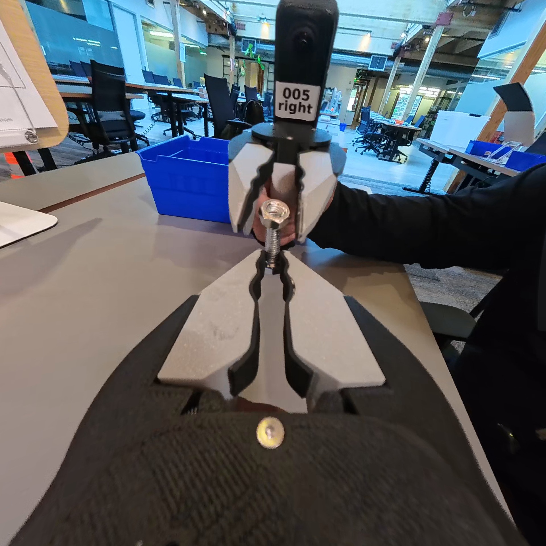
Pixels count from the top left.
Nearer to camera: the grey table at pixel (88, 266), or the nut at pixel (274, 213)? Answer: the nut
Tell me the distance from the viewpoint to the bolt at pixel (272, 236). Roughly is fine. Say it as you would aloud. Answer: thirteen centimetres
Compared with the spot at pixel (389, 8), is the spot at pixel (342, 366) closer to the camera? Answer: yes
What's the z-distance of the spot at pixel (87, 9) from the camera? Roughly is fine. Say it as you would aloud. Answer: four hundred eighty-three centimetres
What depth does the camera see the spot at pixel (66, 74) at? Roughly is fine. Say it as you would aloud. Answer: four hundred thirty centimetres
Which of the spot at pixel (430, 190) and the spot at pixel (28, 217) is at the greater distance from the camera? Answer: the spot at pixel (430, 190)
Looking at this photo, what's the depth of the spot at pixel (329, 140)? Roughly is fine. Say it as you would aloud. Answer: twenty centimetres
